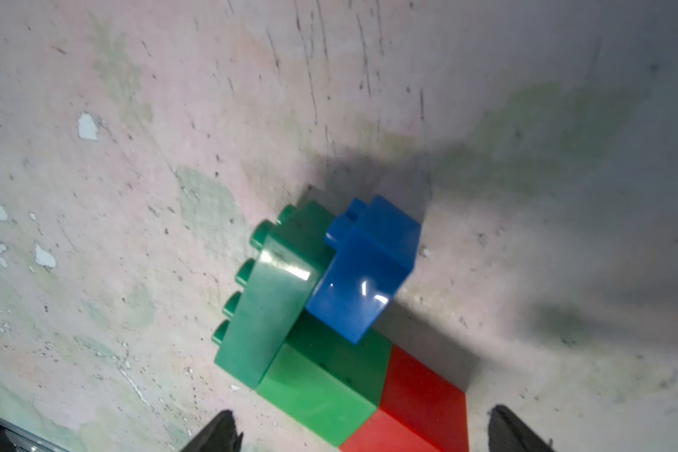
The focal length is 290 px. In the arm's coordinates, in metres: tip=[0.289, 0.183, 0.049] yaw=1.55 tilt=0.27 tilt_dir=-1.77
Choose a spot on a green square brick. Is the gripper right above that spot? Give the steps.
Green square brick: at (323, 380)
Spot straight below the gripper: (366, 387)
Gap right in the picture: about -0.015 m
Gap up in the picture: about 0.004 m
Picture right, in the arm's axes = (cos(yaw), sin(yaw)) = (cos(1.55), sin(1.55)) = (0.021, 1.000)
Picture up, in the arm's axes = (-sin(yaw), cos(yaw)) = (-1.000, 0.021)
Move = gap right * picture right + gap up * picture up = -0.015 * (0.021, 1.000) + 0.004 * (-1.000, 0.021) = (-0.004, -0.015) m
Goal = tip + move = (0.289, 0.183) + (-0.004, -0.015) = (0.285, 0.168) m
Distance to move = sqrt((-0.004)^2 + (-0.015)^2) = 0.016 m
Lined up (within 0.02 m)? 0.016 < 0.02, so yes
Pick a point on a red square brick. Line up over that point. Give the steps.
Red square brick: at (410, 445)
Spot straight below the gripper: (366, 387)
Gap right in the picture: about 0.017 m
Gap up in the picture: about -0.020 m
Picture right, in the arm's axes = (cos(yaw), sin(yaw)) = (cos(1.55), sin(1.55)) = (0.021, 1.000)
Picture up, in the arm's axes = (-sin(yaw), cos(yaw)) = (-1.000, 0.021)
Move = gap right * picture right + gap up * picture up = 0.017 * (0.021, 1.000) + (-0.020) * (-1.000, 0.021) = (0.020, 0.017) m
Goal = tip + move = (0.289, 0.183) + (0.020, 0.017) = (0.309, 0.200) m
Distance to move = sqrt(0.020^2 + 0.017^2) = 0.026 m
Lined up to begin with (within 0.02 m)? 0.026 >= 0.02, so no
